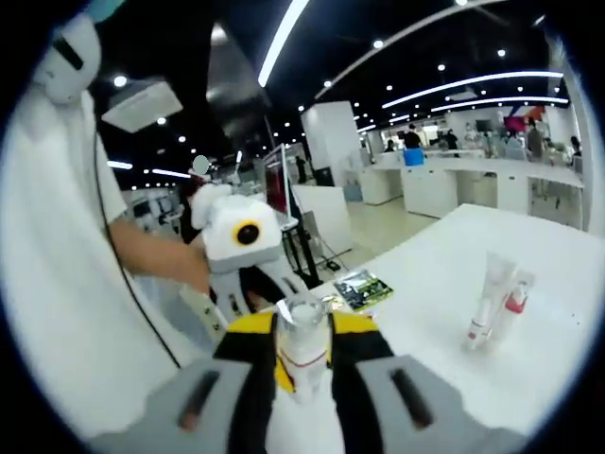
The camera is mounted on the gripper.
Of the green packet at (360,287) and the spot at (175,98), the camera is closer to the green packet at (360,287).
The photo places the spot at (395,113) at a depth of 4.87m.
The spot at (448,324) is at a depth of 0.29m.
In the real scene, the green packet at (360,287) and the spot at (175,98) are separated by 2.87m, point to point.
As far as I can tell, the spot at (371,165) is 3.61m from the camera.
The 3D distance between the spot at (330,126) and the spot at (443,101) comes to 3.97m.
